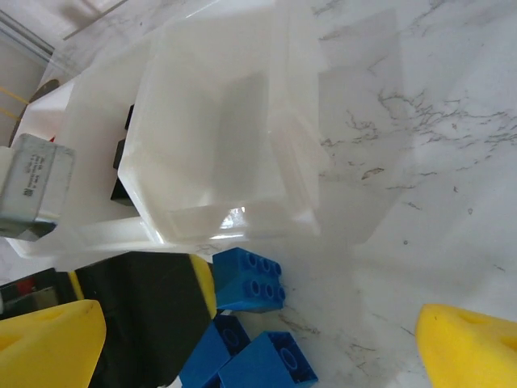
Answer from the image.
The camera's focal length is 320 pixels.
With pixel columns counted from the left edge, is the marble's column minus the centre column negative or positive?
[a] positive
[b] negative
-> a
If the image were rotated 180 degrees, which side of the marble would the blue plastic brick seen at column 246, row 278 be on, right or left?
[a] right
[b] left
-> a
